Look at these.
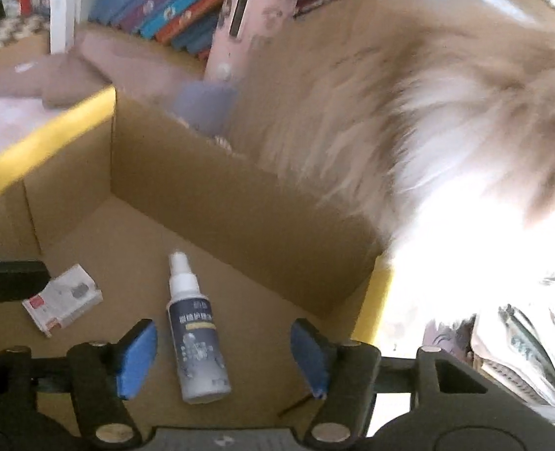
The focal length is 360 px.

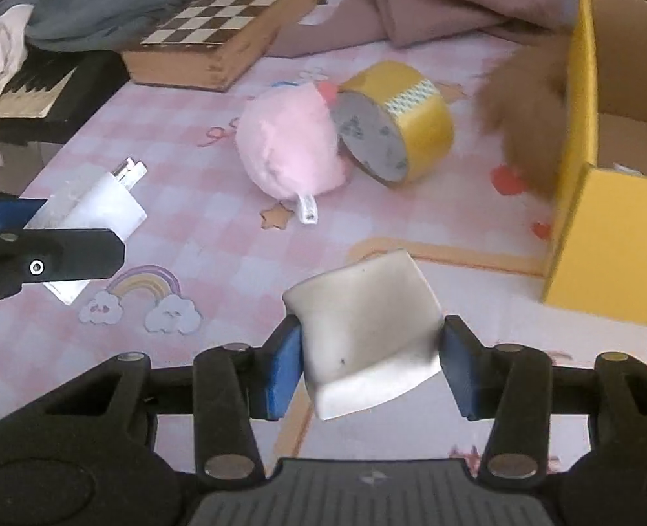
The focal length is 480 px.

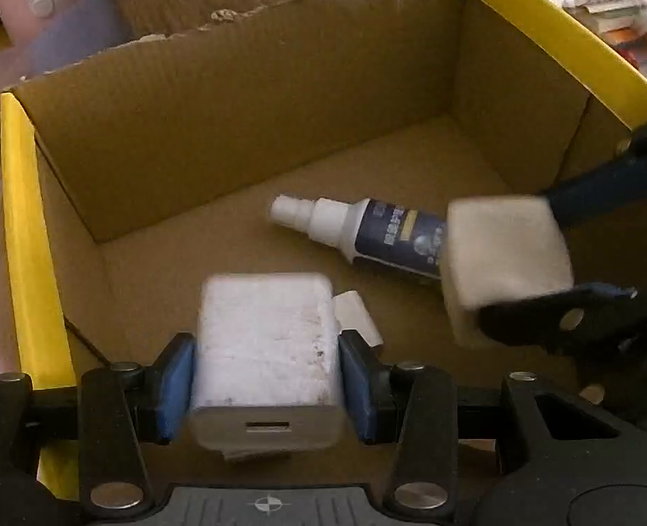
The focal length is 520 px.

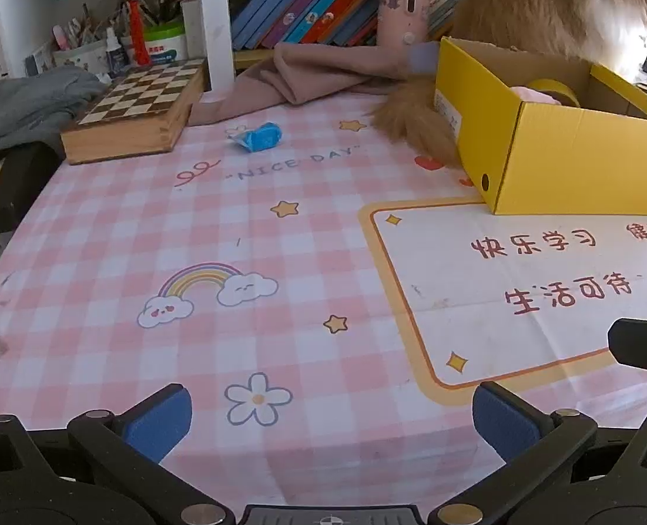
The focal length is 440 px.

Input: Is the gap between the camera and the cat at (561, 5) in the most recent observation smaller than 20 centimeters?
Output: no
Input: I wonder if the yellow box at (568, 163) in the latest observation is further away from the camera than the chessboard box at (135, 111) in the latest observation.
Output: no
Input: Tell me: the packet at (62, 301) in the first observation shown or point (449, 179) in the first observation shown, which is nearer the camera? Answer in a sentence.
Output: When the packet at (62, 301) in the first observation shown and point (449, 179) in the first observation shown are compared by distance to the camera, the closer is point (449, 179) in the first observation shown.
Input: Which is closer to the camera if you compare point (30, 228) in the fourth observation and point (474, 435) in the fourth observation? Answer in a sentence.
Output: The nearer to the camera, of point (30, 228) in the fourth observation and point (474, 435) in the fourth observation, is point (474, 435) in the fourth observation.
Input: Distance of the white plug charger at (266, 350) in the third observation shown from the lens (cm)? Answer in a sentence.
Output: The camera sees the white plug charger at (266, 350) in the third observation shown at a depth of 13.5 centimeters.
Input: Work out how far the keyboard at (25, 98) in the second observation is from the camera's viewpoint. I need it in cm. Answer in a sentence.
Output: The distance between the camera and the keyboard at (25, 98) in the second observation comes out to 55.8 centimeters.
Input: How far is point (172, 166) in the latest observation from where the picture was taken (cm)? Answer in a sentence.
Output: Point (172, 166) in the latest observation is at a depth of 47.3 centimeters.
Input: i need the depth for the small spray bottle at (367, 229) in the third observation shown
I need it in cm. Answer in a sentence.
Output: The distance between the lens and the small spray bottle at (367, 229) in the third observation shown is 24.2 centimeters.
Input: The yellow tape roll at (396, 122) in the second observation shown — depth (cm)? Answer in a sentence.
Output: The yellow tape roll at (396, 122) in the second observation shown is at a depth of 29.6 centimeters.
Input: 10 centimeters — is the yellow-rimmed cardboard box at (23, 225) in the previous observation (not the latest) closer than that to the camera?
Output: no
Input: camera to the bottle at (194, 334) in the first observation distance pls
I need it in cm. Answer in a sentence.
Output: The camera is separated from the bottle at (194, 334) in the first observation by 23.3 centimeters.
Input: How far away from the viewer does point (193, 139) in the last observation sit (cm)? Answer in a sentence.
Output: The z-distance from the camera to point (193, 139) in the last observation is 52.2 centimeters.
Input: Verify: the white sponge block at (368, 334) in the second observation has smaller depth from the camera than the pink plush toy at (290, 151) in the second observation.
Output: yes
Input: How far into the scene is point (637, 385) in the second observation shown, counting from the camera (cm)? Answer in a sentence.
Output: The photo places point (637, 385) in the second observation shown at a depth of 7.0 centimeters.
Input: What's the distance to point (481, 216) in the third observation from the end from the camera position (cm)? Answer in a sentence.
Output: The depth of point (481, 216) in the third observation from the end is 32.6 centimeters.
